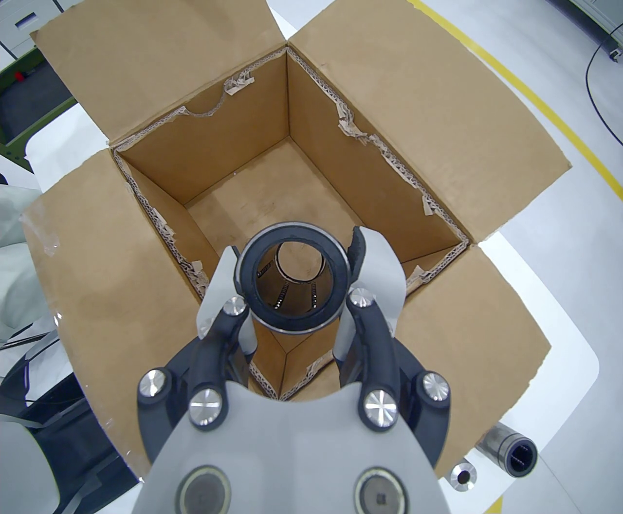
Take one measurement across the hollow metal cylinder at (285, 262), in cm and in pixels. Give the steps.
Physical size: about 4.7 cm
Edge pixels: (264, 228), (325, 325)
Size in pixels = sqrt((325 - 264)^2 + (325 - 228)^2) = 115 px
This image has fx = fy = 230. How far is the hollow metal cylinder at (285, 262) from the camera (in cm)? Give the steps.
Depth = focal length * physical size / size in pixels = 230 * 4.7 / 115 = 9.4 cm
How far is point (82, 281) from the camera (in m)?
0.197
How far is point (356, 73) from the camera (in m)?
0.237
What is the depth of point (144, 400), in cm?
6.6
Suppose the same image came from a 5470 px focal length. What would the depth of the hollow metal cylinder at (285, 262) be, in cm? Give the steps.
Depth = focal length * physical size / size in pixels = 5470 * 4.7 / 115 = 223.6 cm
